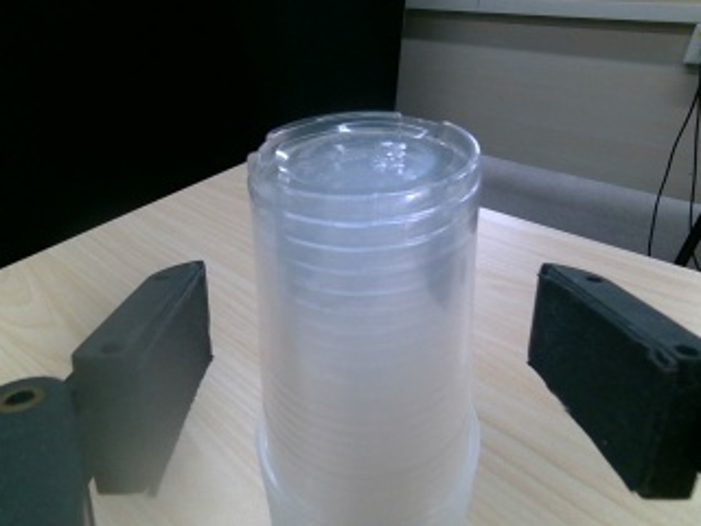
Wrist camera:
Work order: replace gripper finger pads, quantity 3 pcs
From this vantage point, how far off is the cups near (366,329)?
4.0 inches
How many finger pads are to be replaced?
The work order says 3 pcs.
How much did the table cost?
Can't tell from the photo.
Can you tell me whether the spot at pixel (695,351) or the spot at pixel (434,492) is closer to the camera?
the spot at pixel (695,351)
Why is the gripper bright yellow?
The gripper isn't yellow; its fingers are dark grey or black.
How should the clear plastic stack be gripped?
Gently, from both sides, without squeezing hard.
